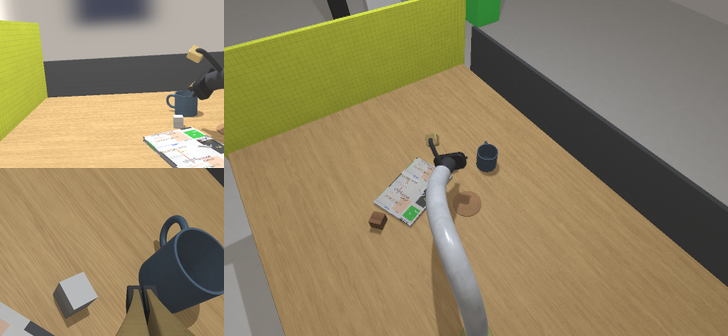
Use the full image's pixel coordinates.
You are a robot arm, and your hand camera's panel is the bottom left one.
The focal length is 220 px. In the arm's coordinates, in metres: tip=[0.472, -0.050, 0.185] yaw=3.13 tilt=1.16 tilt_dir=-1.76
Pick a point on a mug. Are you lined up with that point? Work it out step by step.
Mug: pixel (195, 262)
Spot straight below the gripper: (79, 334)
Gap right in the image ≈ 0.144 m
Gap up in the image ≈ 0.095 m
Image right, in the arm's axes = (cos(yaw), sin(yaw)) = (cos(3.13), sin(3.13)) = (-1.000, 0.012)
Image up, in the arm's axes = (-sin(yaw), cos(yaw)) = (-0.012, -1.000)
Move = gap right · image right + gap up · image up = 0.144 · (-1.000, 0.012) + 0.095 · (-0.012, -1.000) = (-0.145, -0.093) m
Target = tip + move = (0.472, -0.050) + (-0.145, -0.093) = (0.327, -0.143) m
Distance to move = √((-0.145)² + (-0.093)²) = 0.172 m
Lined up (within 0.02 m)? 0.172 ≥ 0.02, so no
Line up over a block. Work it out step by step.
Block: pixel (74, 294)
Spot straight below the gripper: (79, 334)
Gap right in the image ≈ -0.016 m
Gap up in the image ≈ 0.029 m
Image right, in the arm's axes = (cos(yaw), sin(yaw)) = (cos(3.13), sin(3.13)) = (-1.000, 0.012)
Image up, in the arm's axes = (-sin(yaw), cos(yaw)) = (-0.012, -1.000)
Move = gap right · image right + gap up · image up = -0.016 · (-1.000, 0.012) + 0.029 · (-0.012, -1.000) = (0.016, -0.029) m
Target = tip + move = (0.472, -0.050) + (0.016, -0.029) = (0.488, -0.079) m
Distance to move = √(0.016² + (-0.029)²) = 0.033 m
Lined up before moving (within 0.02 m)? 0.033 ≥ 0.02, so no
